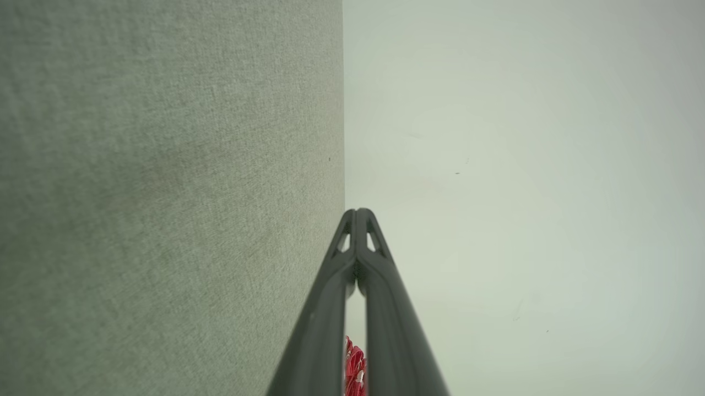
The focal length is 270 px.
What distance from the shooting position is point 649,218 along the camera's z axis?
0.346 metres

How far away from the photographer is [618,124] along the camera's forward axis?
1.102 ft

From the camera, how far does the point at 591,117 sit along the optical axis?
33.5cm

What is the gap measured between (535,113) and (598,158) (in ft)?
0.346

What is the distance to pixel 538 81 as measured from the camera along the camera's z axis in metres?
0.341

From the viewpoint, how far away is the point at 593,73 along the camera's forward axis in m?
0.326

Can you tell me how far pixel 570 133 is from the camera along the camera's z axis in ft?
1.132

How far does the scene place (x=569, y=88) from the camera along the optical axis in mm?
333

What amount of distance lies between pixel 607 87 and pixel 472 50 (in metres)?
0.176

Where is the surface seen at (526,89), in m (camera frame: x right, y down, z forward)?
(0.234, -0.132, 0.348)

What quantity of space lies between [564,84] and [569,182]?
13.5cm

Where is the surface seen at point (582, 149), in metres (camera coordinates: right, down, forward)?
(0.310, -0.053, 0.347)

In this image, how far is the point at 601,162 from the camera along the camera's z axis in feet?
1.149

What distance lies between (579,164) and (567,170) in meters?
0.015

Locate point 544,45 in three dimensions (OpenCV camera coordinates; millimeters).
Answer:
(251, -186, 334)

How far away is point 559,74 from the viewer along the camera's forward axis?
1.093 ft
